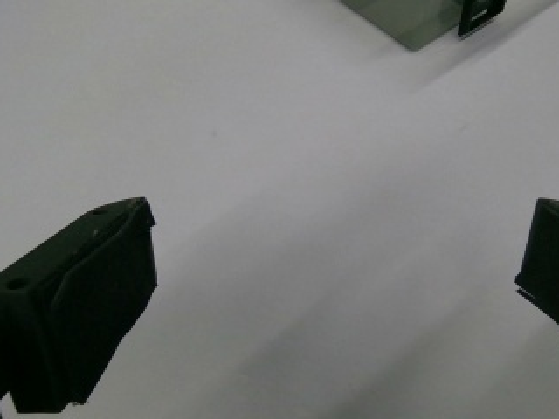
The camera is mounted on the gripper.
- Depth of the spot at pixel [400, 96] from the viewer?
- approximately 17.4 centimeters
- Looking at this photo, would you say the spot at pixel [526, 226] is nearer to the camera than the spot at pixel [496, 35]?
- yes
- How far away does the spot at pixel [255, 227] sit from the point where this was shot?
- approximately 15.4 centimeters
